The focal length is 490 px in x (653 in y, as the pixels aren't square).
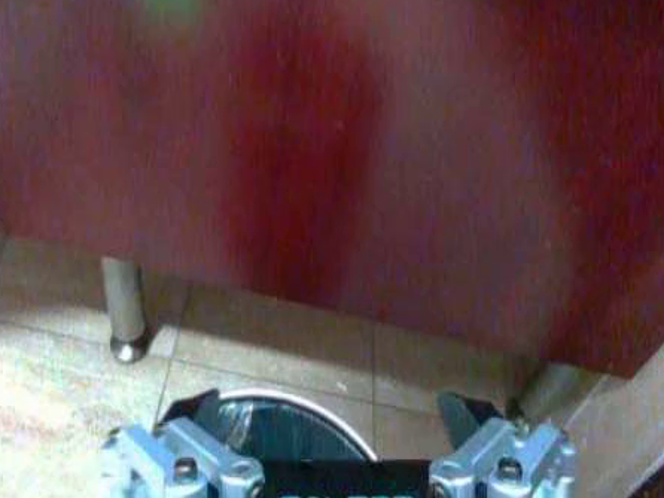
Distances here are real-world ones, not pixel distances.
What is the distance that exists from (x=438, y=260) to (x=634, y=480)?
30.6cm

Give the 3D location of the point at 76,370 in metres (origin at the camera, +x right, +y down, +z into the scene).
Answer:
(-0.366, 0.131, 0.670)

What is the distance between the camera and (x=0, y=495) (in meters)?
0.567

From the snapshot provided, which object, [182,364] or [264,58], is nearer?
[264,58]

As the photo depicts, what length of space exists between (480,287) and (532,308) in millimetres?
63

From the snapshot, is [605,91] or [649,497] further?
[649,497]

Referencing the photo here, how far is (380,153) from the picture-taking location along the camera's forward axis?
1.399 feet

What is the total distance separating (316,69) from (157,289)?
19.20 inches

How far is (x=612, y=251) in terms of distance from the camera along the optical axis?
0.478m

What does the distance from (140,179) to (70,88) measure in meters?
0.085

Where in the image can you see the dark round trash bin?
(270,406)

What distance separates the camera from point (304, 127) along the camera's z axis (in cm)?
41.6

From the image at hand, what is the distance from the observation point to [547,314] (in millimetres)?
529

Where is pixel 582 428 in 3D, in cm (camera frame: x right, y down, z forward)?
(32.8, 17.7, 65.2)

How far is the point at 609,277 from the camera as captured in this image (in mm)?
496

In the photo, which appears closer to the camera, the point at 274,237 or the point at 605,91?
the point at 605,91

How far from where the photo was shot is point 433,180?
0.440m

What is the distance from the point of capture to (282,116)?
410 mm
